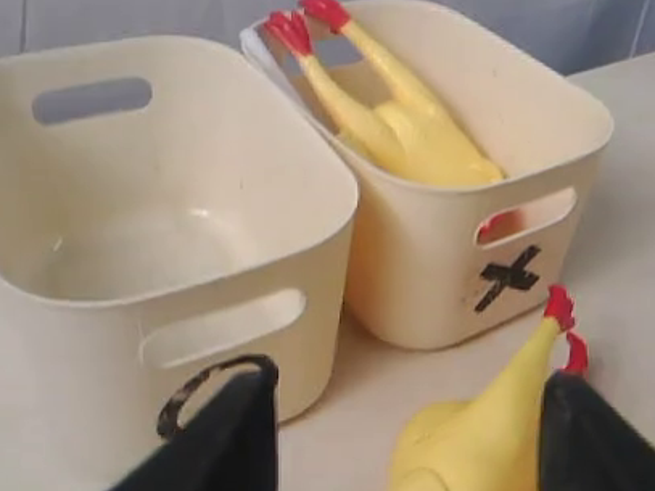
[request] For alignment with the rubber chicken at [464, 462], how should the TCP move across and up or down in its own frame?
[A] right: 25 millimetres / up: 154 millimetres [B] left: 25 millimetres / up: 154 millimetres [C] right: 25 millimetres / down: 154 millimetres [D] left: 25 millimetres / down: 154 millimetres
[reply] C
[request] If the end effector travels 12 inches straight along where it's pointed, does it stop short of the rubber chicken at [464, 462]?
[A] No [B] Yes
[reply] A
